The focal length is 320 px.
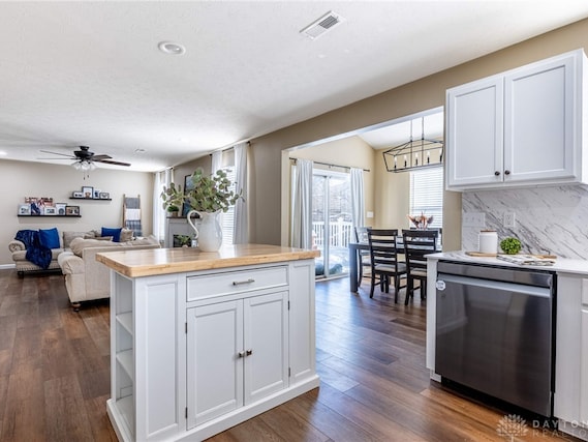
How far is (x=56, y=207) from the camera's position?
7549 mm

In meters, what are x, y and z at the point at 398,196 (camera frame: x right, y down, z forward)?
(2.18, -0.52, 6.83)

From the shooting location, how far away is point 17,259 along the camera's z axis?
6.12m

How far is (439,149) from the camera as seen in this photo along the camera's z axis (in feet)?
19.6

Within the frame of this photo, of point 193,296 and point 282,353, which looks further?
point 282,353

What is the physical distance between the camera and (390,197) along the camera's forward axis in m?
6.98

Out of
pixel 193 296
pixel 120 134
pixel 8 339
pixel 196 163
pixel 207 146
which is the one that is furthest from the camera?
pixel 196 163

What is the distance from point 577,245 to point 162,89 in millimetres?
3700

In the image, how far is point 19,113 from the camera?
383 cm

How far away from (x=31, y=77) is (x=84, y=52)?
883mm

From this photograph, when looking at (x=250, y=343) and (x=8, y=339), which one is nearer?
(x=250, y=343)

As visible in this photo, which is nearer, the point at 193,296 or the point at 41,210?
the point at 193,296

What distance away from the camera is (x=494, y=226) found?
259 cm

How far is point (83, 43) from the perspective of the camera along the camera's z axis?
2.32 meters

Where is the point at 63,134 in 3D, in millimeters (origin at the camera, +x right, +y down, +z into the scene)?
(-3579, -1345, 4819)

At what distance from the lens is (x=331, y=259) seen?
6.42 meters

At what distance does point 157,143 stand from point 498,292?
17.5 feet

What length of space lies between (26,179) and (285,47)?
7.85m

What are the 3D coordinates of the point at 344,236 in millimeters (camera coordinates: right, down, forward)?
(1040, 324, 6702)

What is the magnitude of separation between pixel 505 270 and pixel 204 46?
8.52 feet

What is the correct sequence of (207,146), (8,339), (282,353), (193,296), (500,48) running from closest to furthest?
(193,296) → (282,353) → (500,48) → (8,339) → (207,146)

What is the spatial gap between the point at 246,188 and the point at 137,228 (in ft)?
16.8

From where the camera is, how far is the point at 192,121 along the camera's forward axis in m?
4.29
